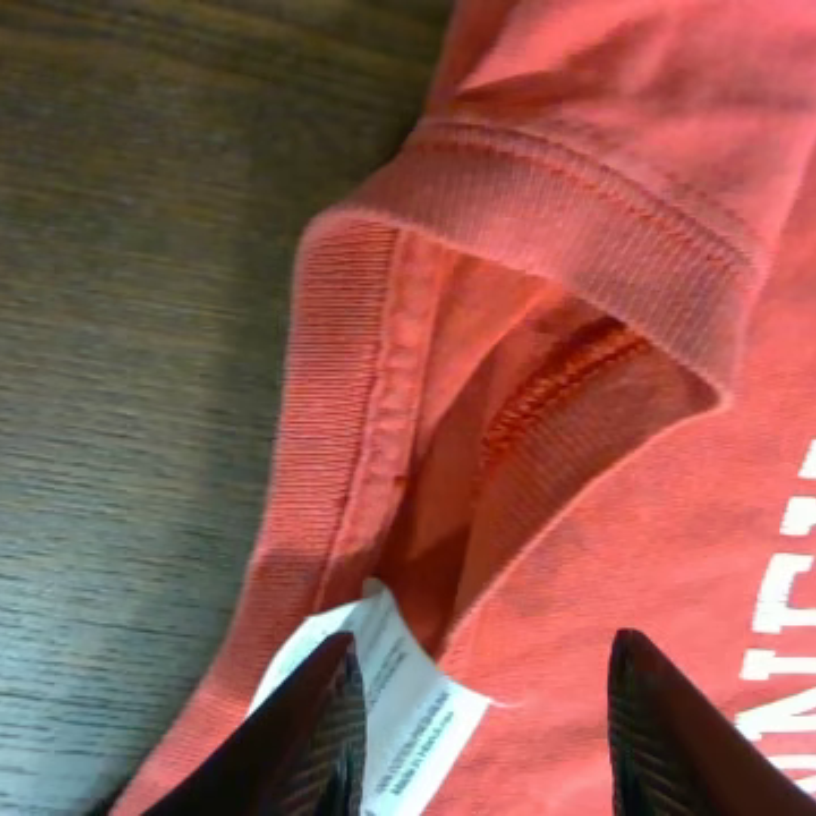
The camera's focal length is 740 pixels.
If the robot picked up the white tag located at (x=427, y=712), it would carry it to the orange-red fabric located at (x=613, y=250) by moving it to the right in the frame.
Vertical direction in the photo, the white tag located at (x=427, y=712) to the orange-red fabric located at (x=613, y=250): up.
